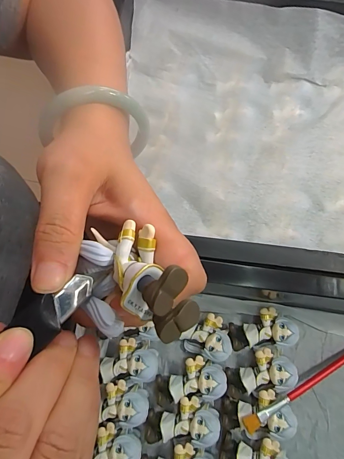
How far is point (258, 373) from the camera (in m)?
0.263
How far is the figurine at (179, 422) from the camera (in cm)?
26.2
